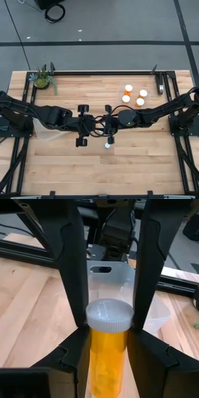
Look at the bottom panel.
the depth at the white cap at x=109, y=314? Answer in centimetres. 9.5 cm
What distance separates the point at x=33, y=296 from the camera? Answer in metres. 0.396 m
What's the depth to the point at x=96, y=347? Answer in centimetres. 9.8 cm
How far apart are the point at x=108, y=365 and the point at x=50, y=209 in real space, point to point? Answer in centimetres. 8.7 cm
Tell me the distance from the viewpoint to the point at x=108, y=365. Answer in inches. 4.0 in
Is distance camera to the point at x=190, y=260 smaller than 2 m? Nope
